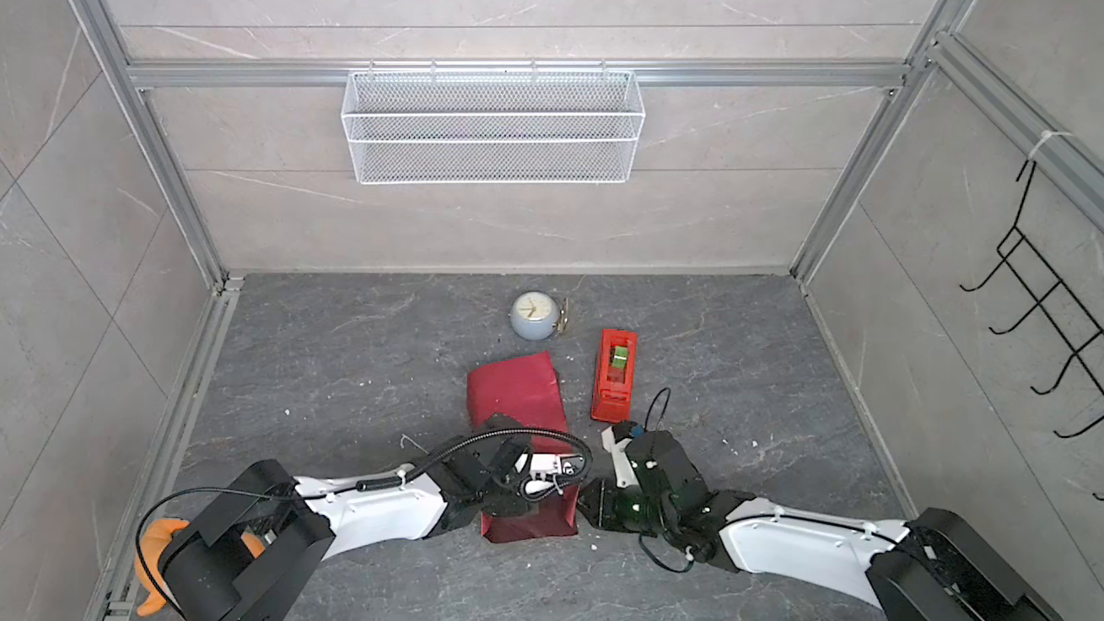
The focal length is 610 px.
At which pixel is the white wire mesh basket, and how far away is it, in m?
(388, 137), 0.952 m
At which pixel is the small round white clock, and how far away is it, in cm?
(534, 315), 111.0 cm
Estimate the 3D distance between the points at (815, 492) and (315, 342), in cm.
86.5
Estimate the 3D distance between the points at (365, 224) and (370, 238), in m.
0.032
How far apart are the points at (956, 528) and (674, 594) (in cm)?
44.1
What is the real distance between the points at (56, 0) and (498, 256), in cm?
79.0
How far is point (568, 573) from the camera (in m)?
0.863
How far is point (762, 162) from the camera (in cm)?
107.4
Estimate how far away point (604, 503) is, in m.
0.798
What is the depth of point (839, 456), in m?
0.981
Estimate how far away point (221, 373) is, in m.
1.084
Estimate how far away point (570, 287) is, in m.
1.211
